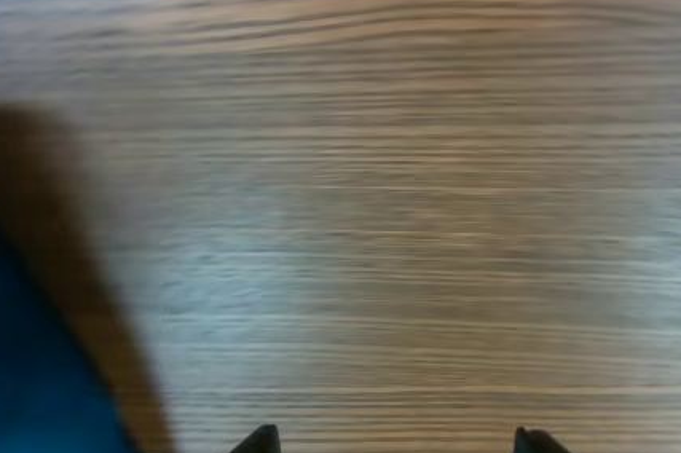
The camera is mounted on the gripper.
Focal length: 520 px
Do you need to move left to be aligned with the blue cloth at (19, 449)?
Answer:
yep
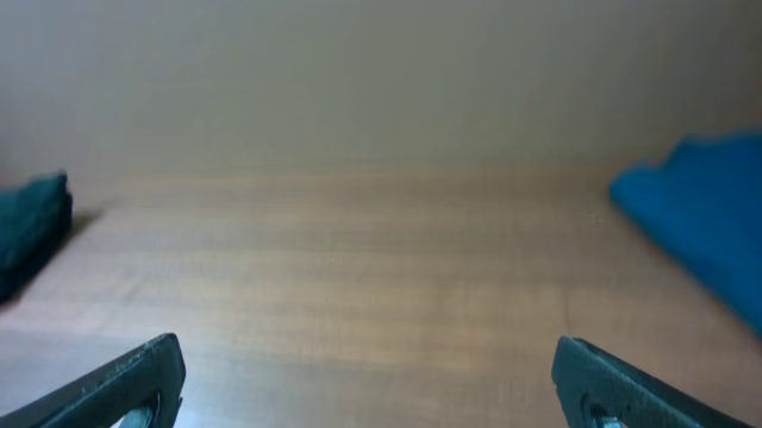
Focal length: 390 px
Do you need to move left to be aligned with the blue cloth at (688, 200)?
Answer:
nope
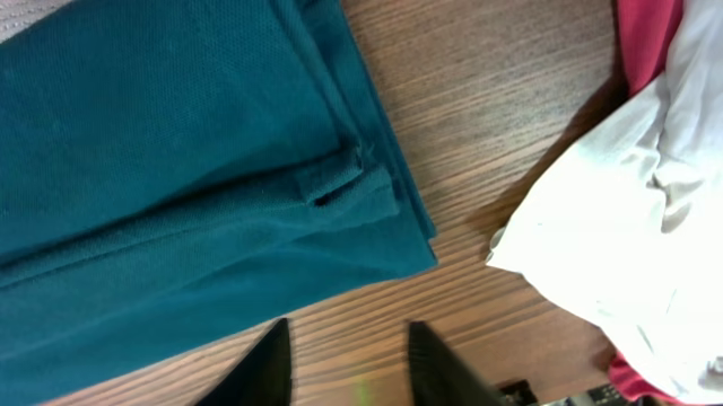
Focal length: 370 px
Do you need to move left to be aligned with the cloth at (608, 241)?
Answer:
nope
